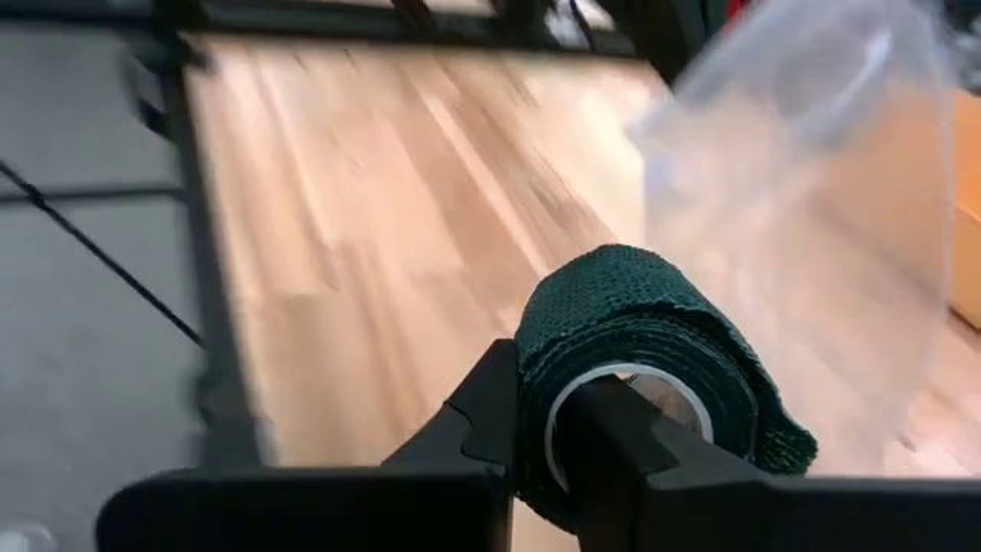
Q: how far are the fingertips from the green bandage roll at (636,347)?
2.7 centimetres
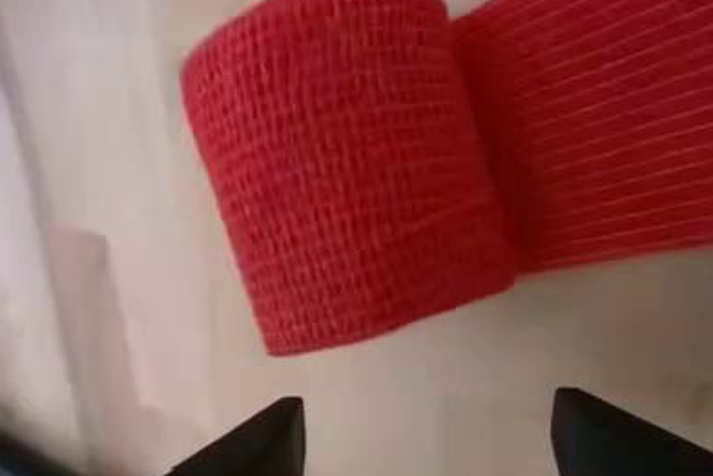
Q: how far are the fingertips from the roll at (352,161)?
5.0 centimetres
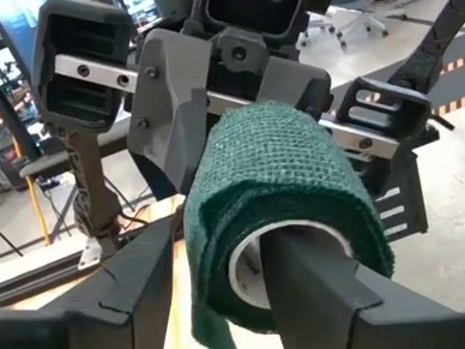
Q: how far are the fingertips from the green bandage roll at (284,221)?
2.4 centimetres
